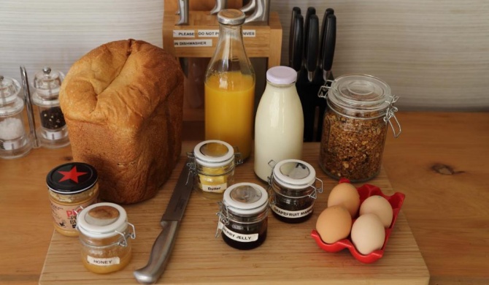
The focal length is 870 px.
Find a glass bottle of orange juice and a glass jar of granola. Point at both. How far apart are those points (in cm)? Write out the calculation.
Glass bottle of orange juice: pixel (230, 86), depth: about 125.7 cm
Glass jar of granola: pixel (356, 126), depth: about 122.5 cm
Offset in the image plane: about 18.6 cm
Depth offset = 125.7 - 122.5 = 3.2 cm
Straight-line distance = sqrt(offset in the image plane^2 + depth offset^2) = sqrt(18.6^2 + 3.2^2) = 18.9 cm
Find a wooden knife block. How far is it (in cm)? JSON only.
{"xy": [206, 48], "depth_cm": 130.9}
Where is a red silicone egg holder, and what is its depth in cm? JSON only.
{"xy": [347, 240], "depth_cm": 112.8}
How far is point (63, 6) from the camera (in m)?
1.394
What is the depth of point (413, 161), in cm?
136.5
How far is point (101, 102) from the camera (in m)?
1.147
